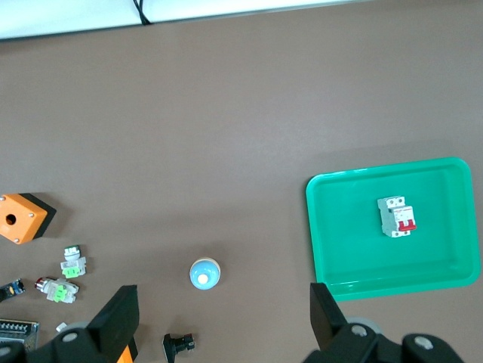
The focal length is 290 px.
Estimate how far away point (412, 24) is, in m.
0.602
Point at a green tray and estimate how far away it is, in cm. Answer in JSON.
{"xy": [361, 262], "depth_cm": 61.8}
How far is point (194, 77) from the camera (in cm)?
61.5
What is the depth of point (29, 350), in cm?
61.2
